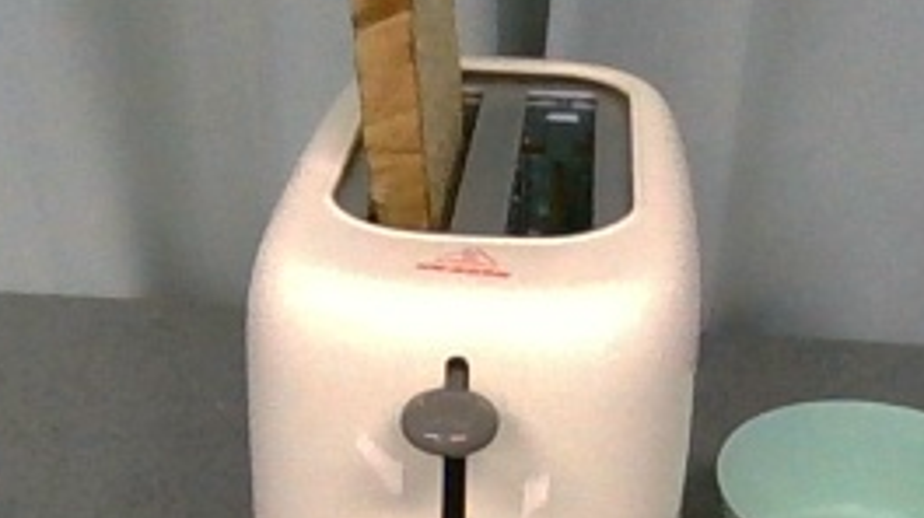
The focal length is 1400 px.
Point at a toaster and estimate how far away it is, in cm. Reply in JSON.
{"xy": [470, 393], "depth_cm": 34.4}
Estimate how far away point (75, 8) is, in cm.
63.3
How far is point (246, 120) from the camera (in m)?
0.672
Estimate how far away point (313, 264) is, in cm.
36.5
